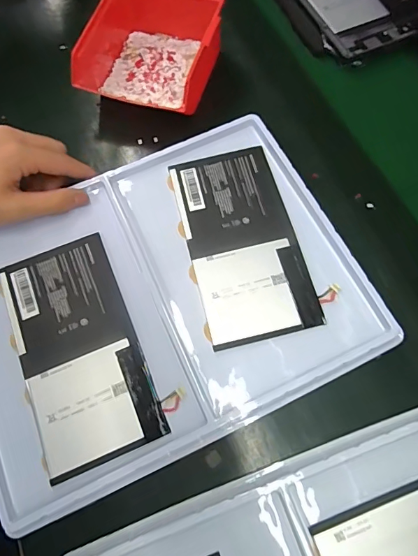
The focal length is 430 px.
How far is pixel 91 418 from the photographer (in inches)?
12.97

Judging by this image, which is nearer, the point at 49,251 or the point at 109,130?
the point at 49,251

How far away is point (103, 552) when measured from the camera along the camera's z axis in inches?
11.90

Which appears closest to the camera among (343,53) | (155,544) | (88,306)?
(155,544)

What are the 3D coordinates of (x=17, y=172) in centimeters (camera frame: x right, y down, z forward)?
(-15.8, -8.7, 33.9)

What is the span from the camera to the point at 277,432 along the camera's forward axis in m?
0.339

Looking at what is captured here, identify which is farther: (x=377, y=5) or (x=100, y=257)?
(x=377, y=5)

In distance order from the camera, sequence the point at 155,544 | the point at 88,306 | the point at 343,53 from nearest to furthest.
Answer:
the point at 155,544, the point at 88,306, the point at 343,53

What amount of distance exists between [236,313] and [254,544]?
0.158 meters

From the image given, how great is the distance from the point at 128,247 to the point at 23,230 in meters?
0.097

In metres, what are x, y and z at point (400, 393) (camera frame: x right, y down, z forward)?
(0.146, 0.087, 0.344)

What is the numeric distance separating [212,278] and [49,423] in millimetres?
168

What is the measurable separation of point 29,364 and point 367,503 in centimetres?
26.6

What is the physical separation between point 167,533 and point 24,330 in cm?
18.3

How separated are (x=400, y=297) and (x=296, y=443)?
0.149 m

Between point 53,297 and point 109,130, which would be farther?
point 109,130

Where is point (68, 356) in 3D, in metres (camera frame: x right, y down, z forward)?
(-0.112, 0.062, 0.341)

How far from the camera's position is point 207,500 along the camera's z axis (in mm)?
315

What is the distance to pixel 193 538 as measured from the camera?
310 millimetres

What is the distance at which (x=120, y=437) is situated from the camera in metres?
0.325

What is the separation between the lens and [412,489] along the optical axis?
315 millimetres

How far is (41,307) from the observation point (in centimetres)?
35.1

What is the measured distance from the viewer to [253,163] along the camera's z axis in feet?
1.289
